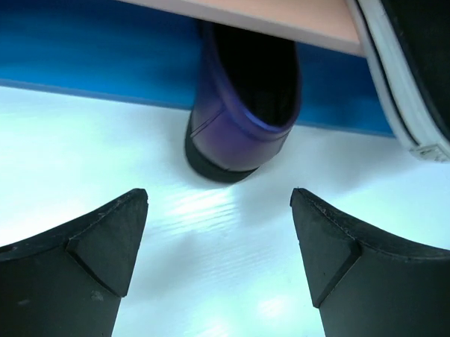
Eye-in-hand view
How far off is the sneaker at 410,20 from the hand's fingertips? Give it in cm. A rough figure will do. Answer in a sentence.
The sneaker at 410,20 is located 14 cm from the end effector's fingertips.
which way to nudge the arm for the purple shoe at 245,111, left or right
Answer in a sentence.
For alignment with the purple shoe at 245,111, the direction of travel is right.
Suppose you drive the end effector forward by 3.6 cm. Would you still come up short of the purple shoe at 245,111?
yes
